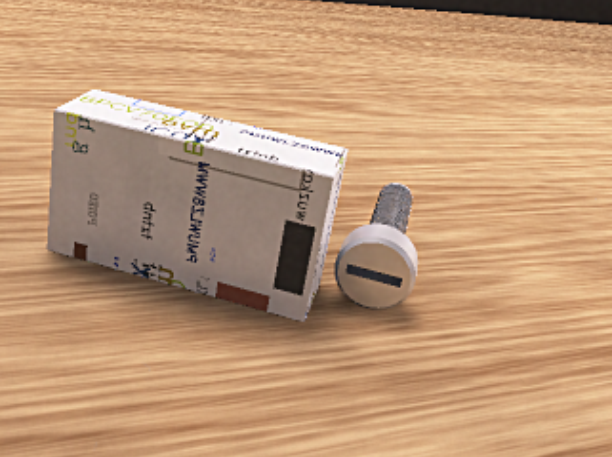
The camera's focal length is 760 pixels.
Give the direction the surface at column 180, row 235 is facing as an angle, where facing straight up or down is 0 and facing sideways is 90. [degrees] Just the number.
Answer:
90
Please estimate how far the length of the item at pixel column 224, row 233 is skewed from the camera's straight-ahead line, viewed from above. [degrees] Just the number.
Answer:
83
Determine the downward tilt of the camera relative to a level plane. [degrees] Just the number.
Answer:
26
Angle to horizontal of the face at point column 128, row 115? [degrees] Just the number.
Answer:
1
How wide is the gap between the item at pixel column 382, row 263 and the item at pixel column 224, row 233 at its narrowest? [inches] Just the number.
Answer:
0.2
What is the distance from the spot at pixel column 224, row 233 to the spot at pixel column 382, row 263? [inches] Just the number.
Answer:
2.9
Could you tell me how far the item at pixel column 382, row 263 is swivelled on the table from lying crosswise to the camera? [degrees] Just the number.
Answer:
78
